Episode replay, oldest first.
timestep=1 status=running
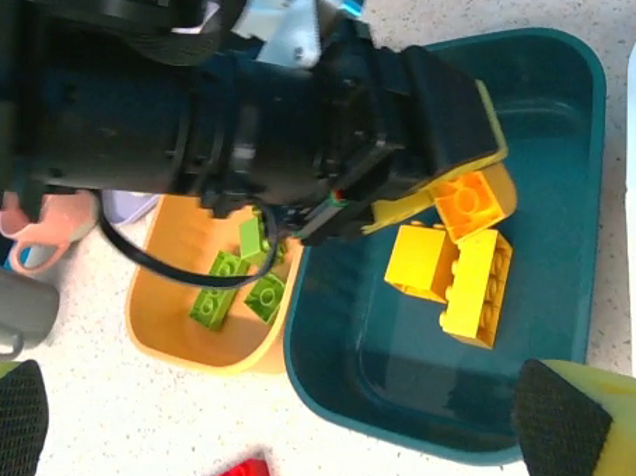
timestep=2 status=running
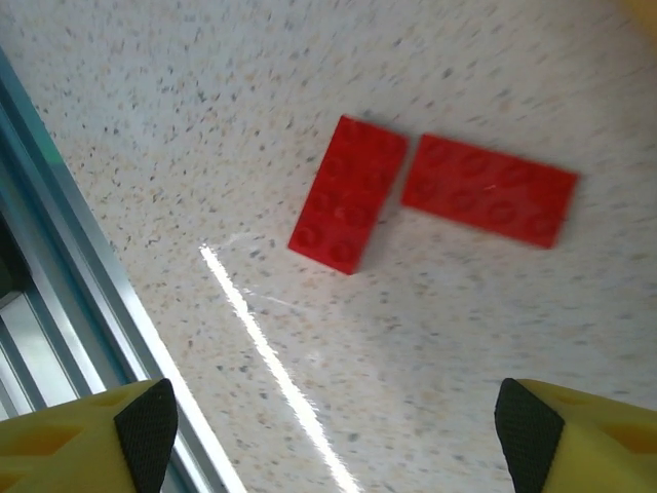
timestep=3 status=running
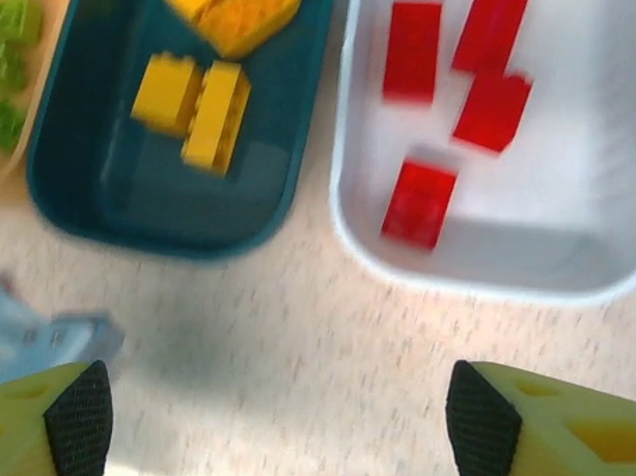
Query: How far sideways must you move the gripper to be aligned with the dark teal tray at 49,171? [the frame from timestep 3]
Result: Probably 13.8 centimeters left.
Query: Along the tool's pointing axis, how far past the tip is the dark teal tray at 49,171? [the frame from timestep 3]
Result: Close to 23.5 centimeters.
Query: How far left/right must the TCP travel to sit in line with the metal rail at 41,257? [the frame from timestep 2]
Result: Probably 16.7 centimeters left.
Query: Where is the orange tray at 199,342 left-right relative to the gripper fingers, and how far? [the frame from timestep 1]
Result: 6.1 centimeters left, roughly.
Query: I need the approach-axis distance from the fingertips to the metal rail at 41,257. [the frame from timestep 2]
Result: Approximately 13.4 centimeters.
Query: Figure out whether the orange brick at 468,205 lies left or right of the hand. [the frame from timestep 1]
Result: For the orange brick at 468,205, it's right.
